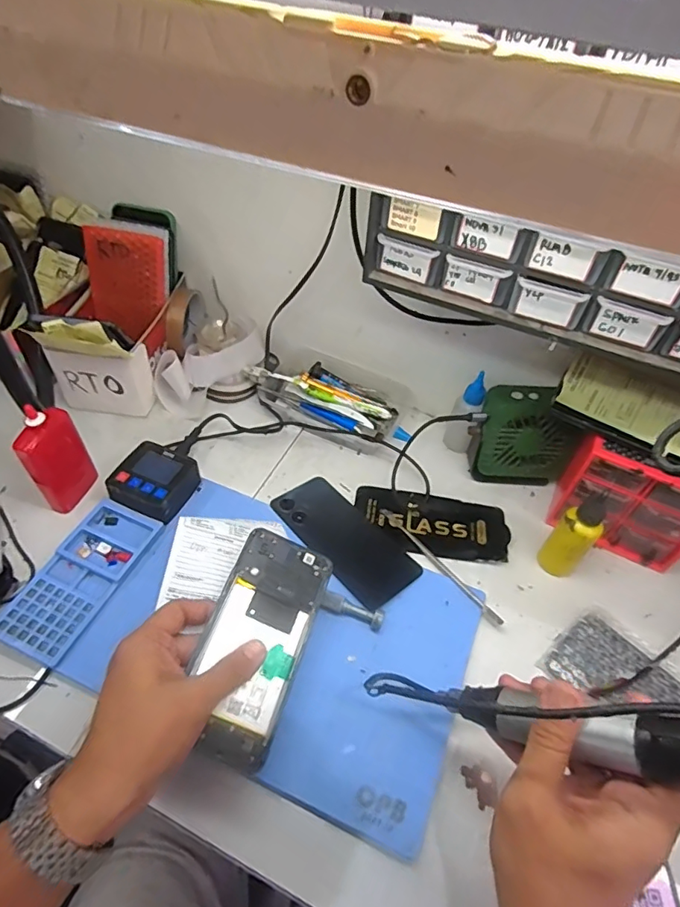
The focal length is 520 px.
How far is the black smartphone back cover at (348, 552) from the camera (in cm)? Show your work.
Opposite edges: (297, 486), (398, 594)
True size across the view ~ 14.9 cm
Apparent size = sqrt((398 - 297)**2 + (594 - 486)**2) = 148 px
Depth = focal length * true size / apparent size = 520 * 14.9 / 148 = 52.4 cm
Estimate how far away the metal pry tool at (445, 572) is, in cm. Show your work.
Opposite edges: (384, 510), (502, 627)
True size across the view ~ 16.3 cm
Apparent size = sqrt((502 - 384)**2 + (627 - 510)**2) = 166 px
Depth = focal length * true size / apparent size = 520 * 16.3 / 166 = 51.1 cm
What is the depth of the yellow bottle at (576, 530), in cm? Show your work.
Opposite edges: (603, 494), (548, 573)
True size across the view ~ 9.1 cm
Apparent size = sqrt((603 - 548)**2 + (573 - 494)**2) = 96 px
Depth = focal length * true size / apparent size = 520 * 9.1 / 96 = 49.3 cm
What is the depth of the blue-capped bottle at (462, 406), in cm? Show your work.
Opposite edges: (481, 371), (452, 451)
True size across the view ~ 9.7 cm
Apparent size = sqrt((481 - 452)**2 + (451 - 371)**2) = 85 px
Depth = focal length * true size / apparent size = 520 * 9.7 / 85 = 59.3 cm
